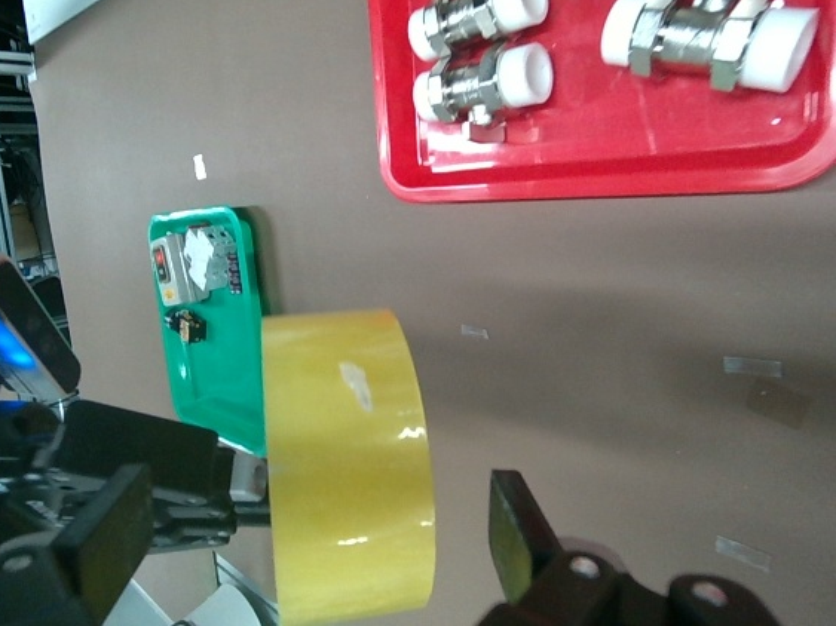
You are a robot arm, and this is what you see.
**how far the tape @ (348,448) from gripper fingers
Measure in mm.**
45 millimeters.

